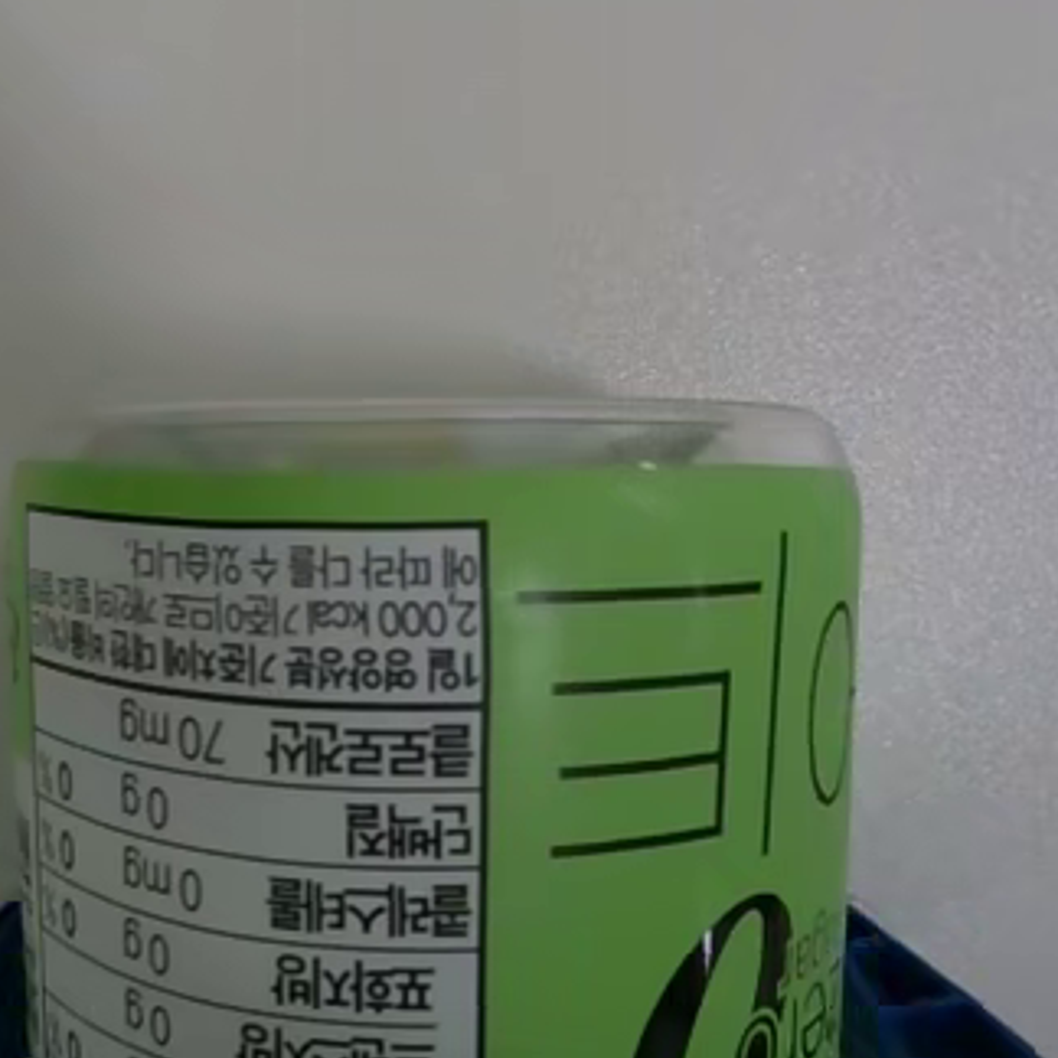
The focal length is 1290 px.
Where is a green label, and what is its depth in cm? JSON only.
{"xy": [426, 1017], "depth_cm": 7.3}
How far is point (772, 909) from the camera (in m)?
0.081
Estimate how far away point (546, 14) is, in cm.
12.7
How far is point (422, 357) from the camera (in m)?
0.129
